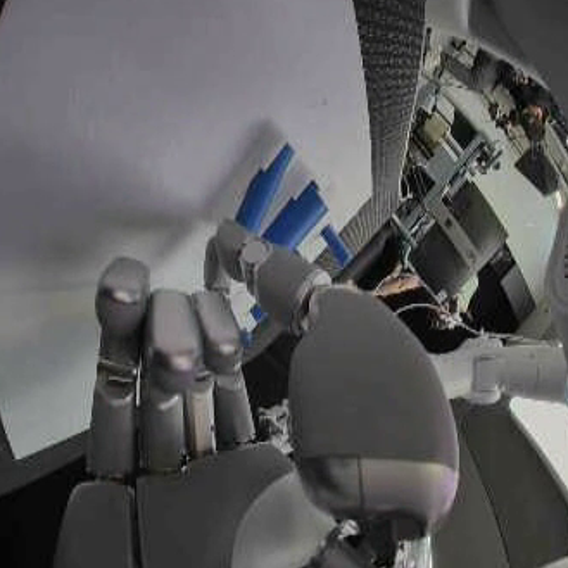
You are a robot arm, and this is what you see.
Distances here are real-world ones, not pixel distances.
Quick check: how far is the spot at x=372, y=209 from the spot at x=145, y=239? Around 41.3 cm.
Could you estimate how much farther the spot at x=311, y=251 is from the camera than the spot at x=323, y=230? Around 4.6 cm.
Let me know the depth of the spot at x=372, y=209. Around 42.6 cm.
Depth reading at the spot at x=145, y=239? Around 10.5 cm.
